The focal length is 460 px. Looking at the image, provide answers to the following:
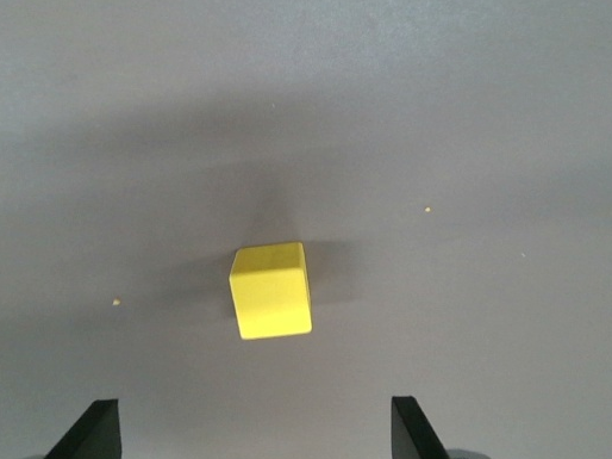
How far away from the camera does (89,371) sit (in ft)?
1.238

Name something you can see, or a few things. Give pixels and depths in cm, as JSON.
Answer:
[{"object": "yellow block", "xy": [272, 292], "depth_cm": 30.4}]

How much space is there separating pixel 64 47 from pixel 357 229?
0.232 meters

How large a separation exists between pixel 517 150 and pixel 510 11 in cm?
8.8

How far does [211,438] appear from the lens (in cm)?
40.2

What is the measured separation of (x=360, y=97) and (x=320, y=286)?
141mm

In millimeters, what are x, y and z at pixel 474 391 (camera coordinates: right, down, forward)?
(140, 136, 387)

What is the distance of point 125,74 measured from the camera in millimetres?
300

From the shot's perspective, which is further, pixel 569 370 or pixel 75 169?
pixel 569 370

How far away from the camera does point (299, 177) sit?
1.067 ft

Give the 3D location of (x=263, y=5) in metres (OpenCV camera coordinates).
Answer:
(-0.027, -0.140, 0.288)

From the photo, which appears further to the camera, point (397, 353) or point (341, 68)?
point (397, 353)

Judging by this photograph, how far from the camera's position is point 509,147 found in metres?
0.320

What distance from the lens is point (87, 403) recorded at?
0.389 metres

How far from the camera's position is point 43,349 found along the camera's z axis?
1.215ft

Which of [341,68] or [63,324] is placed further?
[63,324]

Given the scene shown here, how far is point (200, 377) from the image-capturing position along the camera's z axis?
38.0 cm

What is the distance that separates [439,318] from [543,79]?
0.604 ft
